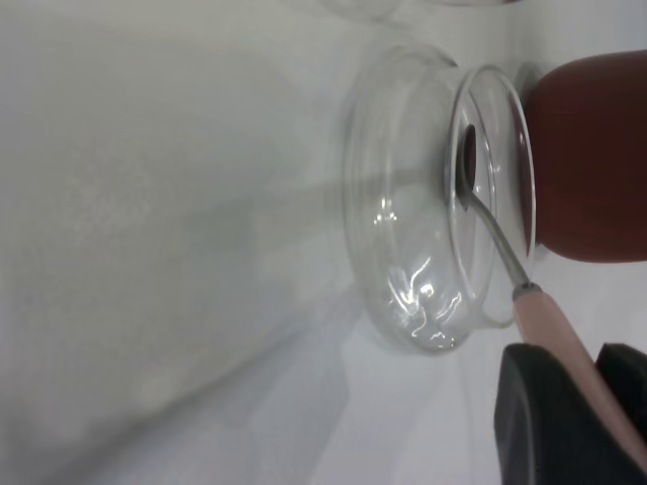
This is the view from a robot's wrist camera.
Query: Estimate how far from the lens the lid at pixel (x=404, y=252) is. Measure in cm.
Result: about 18.1 cm
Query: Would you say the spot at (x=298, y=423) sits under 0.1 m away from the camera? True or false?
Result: false
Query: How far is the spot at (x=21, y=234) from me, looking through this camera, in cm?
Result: about 8.8 cm
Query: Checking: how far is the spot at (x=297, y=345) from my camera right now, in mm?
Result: about 140 mm
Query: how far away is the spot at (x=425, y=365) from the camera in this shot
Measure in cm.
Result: about 19.6 cm
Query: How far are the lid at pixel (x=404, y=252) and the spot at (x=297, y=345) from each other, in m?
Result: about 0.055 m
